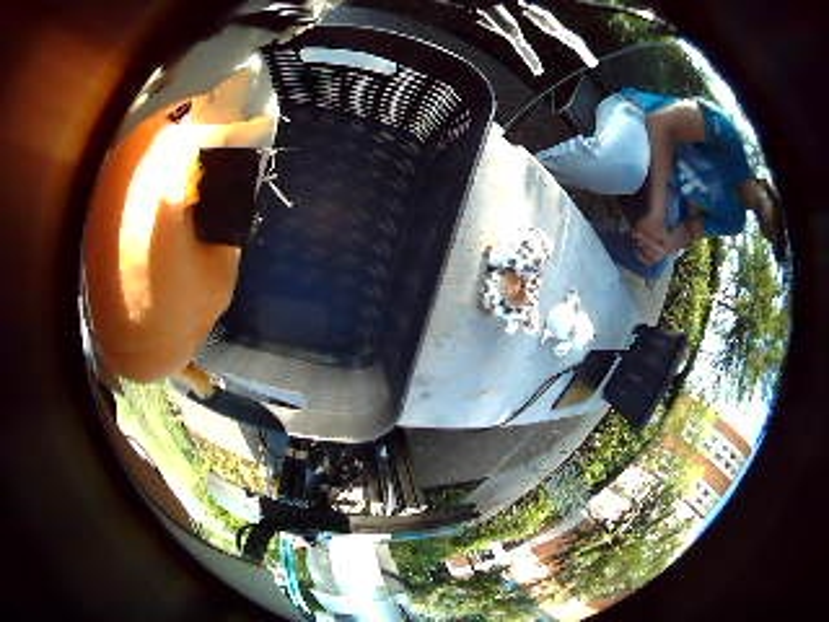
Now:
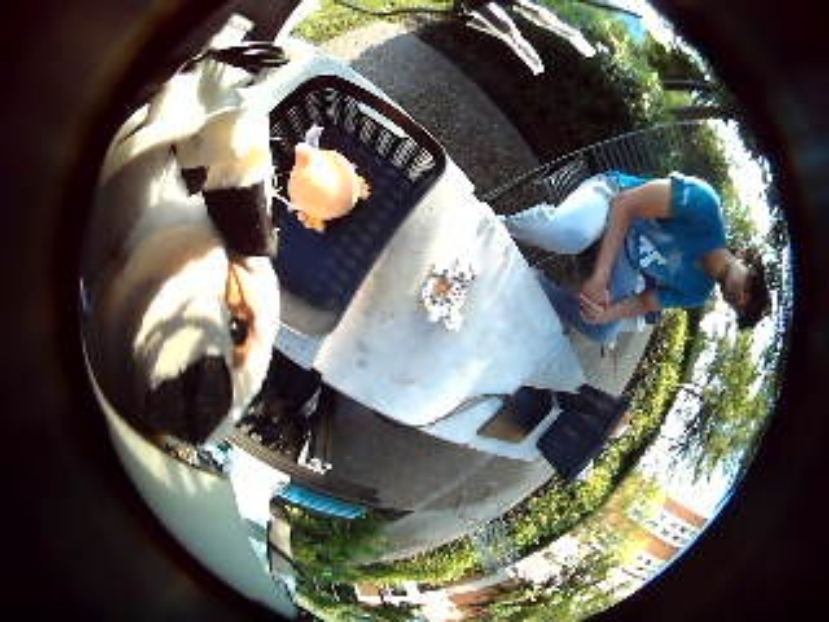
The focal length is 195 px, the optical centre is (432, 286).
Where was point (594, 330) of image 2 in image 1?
[650, 268]
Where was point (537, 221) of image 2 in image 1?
[579, 158]
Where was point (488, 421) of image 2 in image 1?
[561, 394]
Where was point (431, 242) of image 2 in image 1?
[478, 220]
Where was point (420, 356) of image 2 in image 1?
[491, 363]
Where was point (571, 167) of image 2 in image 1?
[582, 89]
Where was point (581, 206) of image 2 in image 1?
[623, 134]
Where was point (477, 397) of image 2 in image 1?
[552, 378]
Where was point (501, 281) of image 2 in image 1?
[562, 245]
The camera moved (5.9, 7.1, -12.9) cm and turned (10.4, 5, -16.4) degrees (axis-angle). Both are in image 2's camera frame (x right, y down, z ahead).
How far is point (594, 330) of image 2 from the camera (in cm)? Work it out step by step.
Same point in image 1: (650, 268)
Lens distortion: too large to triangulate
Estimated depth ~ 68.5 cm
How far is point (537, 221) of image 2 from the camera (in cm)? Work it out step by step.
Same point in image 1: (579, 158)
Lens distortion: too large to triangulate
Estimated depth ~ 51.7 cm
